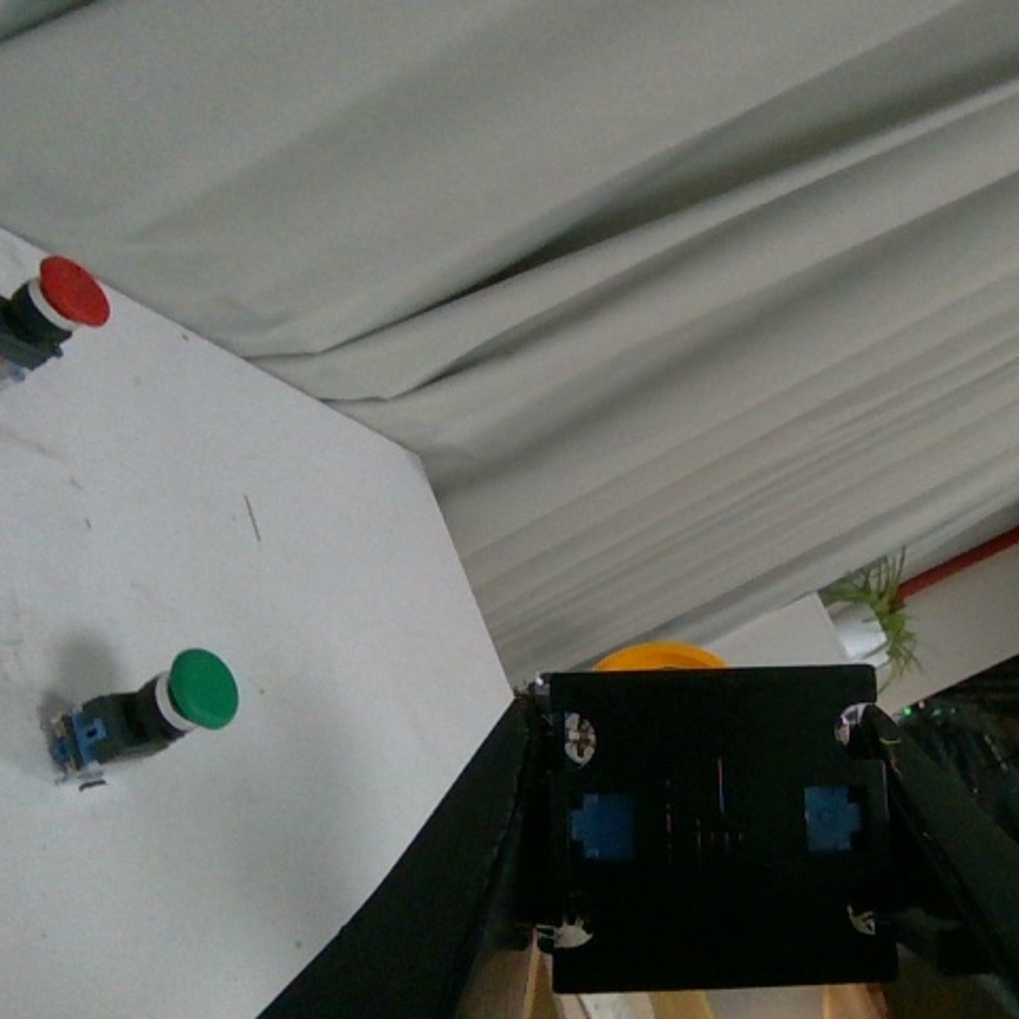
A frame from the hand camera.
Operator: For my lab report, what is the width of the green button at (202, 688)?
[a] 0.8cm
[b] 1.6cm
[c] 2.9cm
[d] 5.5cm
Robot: c
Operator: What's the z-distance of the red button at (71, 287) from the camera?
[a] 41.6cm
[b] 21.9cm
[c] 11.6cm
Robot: a
